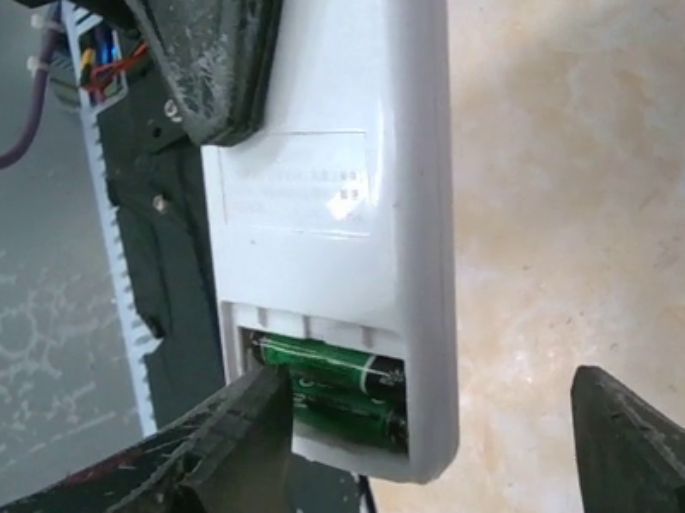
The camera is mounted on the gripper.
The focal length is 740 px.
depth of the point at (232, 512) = 11 cm
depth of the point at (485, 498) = 32 cm
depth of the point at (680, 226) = 29 cm
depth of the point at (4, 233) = 52 cm
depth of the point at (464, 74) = 35 cm
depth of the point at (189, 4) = 13 cm
